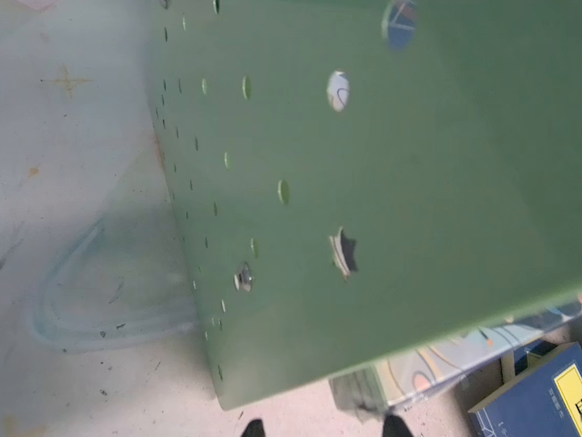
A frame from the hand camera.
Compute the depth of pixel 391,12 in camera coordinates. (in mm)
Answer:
49 mm.
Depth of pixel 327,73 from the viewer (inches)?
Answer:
Roughly 2.5 in from the viewpoint.
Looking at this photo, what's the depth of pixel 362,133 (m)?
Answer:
Roughly 0.057 m.
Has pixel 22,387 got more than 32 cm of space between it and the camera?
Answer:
Nope
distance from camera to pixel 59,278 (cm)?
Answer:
Pixel 59,278 sits about 21.5 cm away.
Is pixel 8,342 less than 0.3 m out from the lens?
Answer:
Yep
